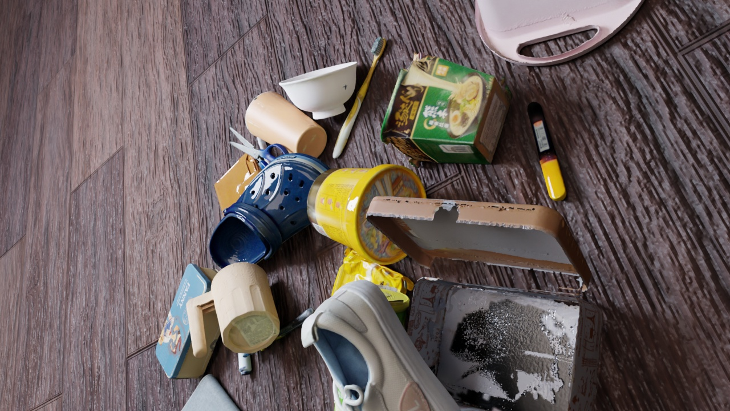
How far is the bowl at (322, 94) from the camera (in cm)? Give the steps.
Edge pixels: (278, 84), (357, 63)
Real size across the line of sight ≈ 11.9 cm
Apparent size = √((357 - 278)² + (84 - 63)²) = 82 px
Focal length ≈ 520 px
Distance from the camera = focal length · real size / apparent size = 520 · 11.9 / 82 = 75.5 cm
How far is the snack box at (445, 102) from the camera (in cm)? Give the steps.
Edge pixels: (391, 97), (501, 133)
Real size across the line of sight ≈ 13.4 cm
Apparent size = √((501 - 391)² + (133 - 97)²) = 116 px
Distance from the camera = focal length · real size / apparent size = 520 · 13.4 / 116 = 60.1 cm
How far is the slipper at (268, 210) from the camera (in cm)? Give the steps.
Edge pixels: (318, 159), (220, 267)
Real size across the line of sight ≈ 21.2 cm
Apparent size = √((318 - 220)² + (267 - 159)²) = 146 px
Distance from the camera = focal length · real size / apparent size = 520 · 21.2 / 146 = 75.5 cm
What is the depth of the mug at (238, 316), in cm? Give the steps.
Edge pixels: (235, 263), (235, 353)
Real size across the line of sight ≈ 12.7 cm
Apparent size = 353 - 263 = 90 px
Distance from the camera = focal length · real size / apparent size = 520 · 12.7 / 90 = 73.4 cm
